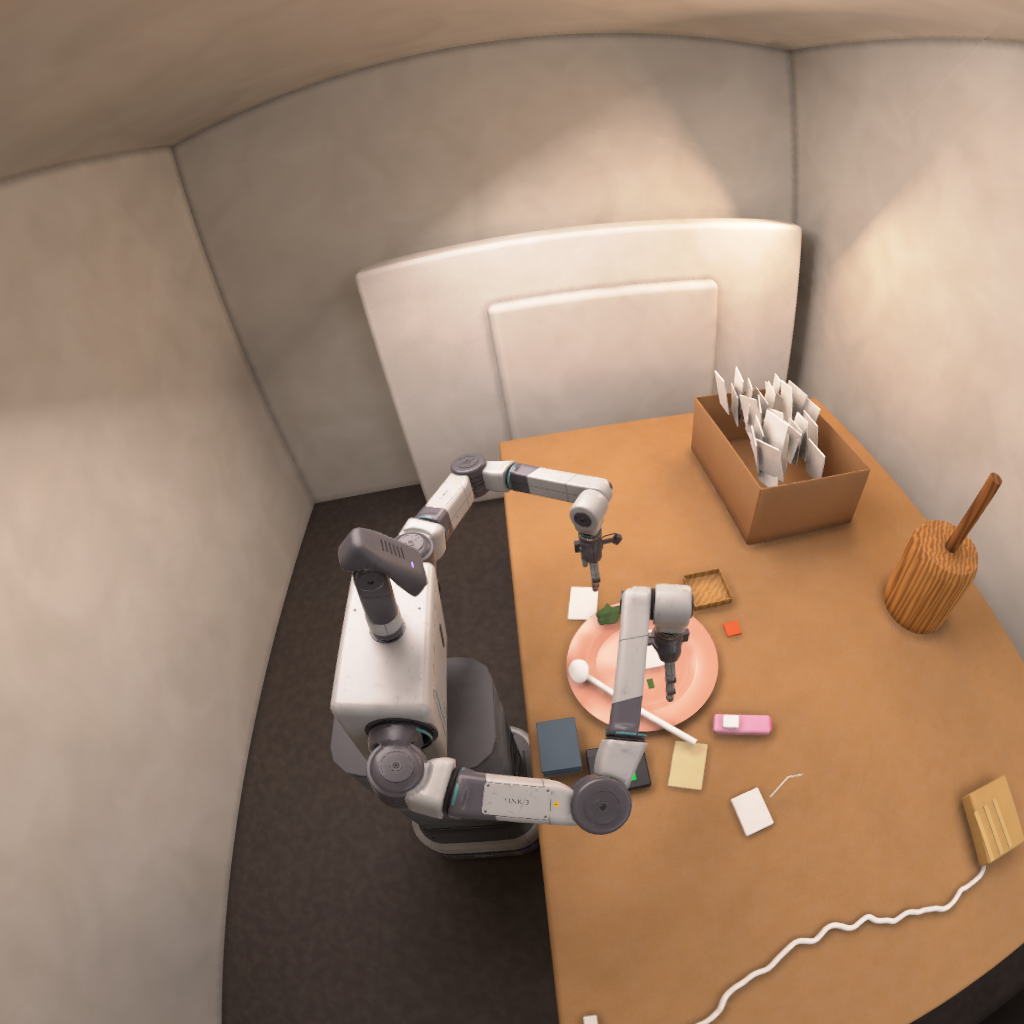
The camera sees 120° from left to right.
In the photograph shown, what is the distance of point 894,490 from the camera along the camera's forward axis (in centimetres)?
163.4

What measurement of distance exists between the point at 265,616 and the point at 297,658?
0.31 metres

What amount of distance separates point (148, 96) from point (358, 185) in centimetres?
125.8

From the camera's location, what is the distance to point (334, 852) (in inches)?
62.98

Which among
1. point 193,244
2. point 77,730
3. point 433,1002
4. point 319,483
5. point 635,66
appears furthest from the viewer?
point 319,483

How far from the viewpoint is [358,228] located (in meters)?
2.19

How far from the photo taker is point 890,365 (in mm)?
1805

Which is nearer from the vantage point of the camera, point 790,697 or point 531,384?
point 790,697

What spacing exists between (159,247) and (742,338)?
3.11 m

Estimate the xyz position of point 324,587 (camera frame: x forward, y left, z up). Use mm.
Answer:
(2746, 1113, -448)

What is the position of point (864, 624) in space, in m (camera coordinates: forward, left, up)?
(1.253, -1.121, -0.358)

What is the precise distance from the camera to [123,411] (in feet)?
5.03

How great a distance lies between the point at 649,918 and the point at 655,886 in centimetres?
8.2

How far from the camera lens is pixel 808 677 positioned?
1181 mm

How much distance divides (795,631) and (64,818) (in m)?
2.38

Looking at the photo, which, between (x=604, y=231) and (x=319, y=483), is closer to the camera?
(x=604, y=231)

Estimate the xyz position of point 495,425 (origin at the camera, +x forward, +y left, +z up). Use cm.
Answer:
(271.9, 9.2, 48.4)

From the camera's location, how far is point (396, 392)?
252.7 cm

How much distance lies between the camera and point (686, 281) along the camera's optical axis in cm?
218.8

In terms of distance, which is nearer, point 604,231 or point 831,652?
point 831,652

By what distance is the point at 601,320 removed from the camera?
7.484 feet

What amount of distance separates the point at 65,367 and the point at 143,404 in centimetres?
46.8

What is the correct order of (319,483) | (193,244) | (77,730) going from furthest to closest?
1. (319,483)
2. (193,244)
3. (77,730)
